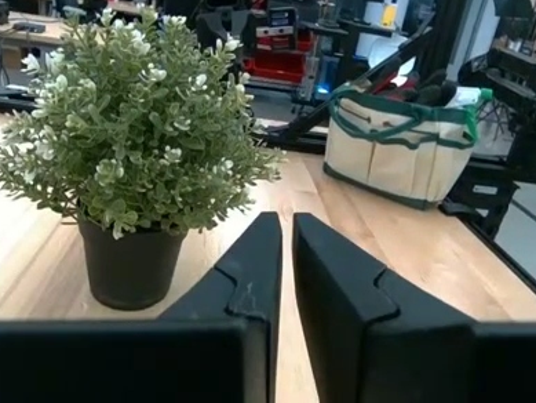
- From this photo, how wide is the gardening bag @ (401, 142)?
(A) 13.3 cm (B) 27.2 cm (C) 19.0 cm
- (C) 19.0 cm
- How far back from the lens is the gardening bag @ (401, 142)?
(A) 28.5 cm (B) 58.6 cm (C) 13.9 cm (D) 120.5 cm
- (B) 58.6 cm
